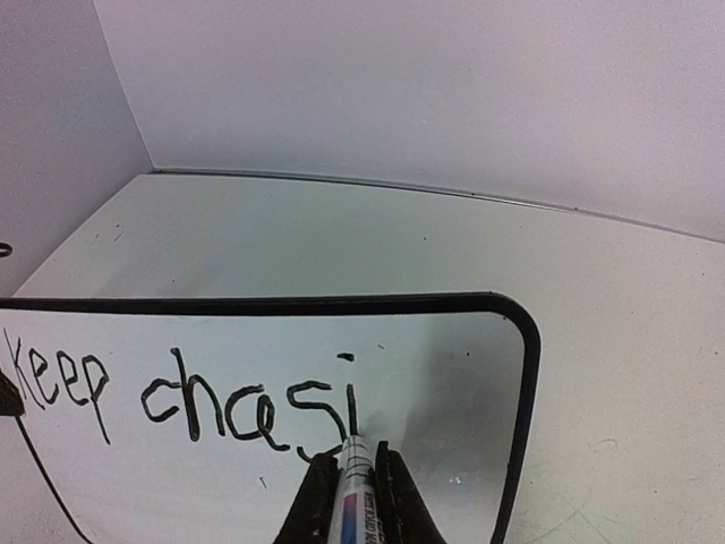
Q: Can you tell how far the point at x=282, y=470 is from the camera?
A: Close to 15 centimetres.
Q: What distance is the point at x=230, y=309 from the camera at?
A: It's roughly 13 centimetres from the lens.
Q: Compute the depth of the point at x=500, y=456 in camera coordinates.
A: That's 13 centimetres.
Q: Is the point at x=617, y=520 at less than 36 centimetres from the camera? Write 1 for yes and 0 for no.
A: 1
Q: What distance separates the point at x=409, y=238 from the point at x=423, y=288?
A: Approximately 9 centimetres.
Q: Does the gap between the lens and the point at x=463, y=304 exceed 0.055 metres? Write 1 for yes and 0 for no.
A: 1
